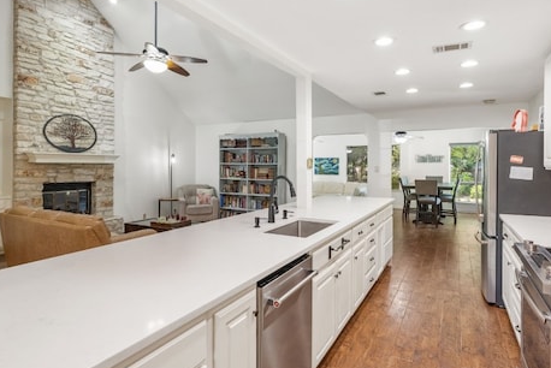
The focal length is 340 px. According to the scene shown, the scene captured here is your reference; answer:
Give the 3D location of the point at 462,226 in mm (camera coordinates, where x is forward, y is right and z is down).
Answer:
(7453, 4141, 941)

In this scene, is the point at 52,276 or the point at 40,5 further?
the point at 40,5

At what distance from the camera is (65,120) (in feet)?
19.4

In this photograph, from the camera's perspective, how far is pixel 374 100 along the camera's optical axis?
5.42 metres

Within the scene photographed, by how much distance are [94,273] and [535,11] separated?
299 centimetres

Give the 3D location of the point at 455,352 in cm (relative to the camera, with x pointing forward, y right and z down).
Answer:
(243, 129, 122)

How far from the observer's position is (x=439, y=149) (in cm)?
998

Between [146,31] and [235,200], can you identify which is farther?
[235,200]

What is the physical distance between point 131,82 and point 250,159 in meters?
3.14

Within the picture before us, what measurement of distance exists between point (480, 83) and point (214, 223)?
3872mm

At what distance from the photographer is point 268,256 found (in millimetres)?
1702

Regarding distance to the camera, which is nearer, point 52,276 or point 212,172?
point 52,276

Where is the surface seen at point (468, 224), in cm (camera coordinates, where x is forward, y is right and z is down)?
(775, 445, 92)

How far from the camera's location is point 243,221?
2745 mm

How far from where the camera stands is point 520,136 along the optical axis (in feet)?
9.78

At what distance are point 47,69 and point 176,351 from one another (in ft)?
20.6

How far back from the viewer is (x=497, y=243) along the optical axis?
3.07 metres

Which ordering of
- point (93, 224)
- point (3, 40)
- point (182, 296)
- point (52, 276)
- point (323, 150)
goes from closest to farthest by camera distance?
point (182, 296)
point (52, 276)
point (93, 224)
point (3, 40)
point (323, 150)

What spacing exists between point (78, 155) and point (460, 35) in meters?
5.94

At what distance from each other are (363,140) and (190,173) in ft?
17.3

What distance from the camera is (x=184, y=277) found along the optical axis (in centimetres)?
140

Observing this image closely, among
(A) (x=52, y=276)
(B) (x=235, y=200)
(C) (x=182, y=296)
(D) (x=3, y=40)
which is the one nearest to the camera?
(C) (x=182, y=296)

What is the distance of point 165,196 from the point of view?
8.10 metres
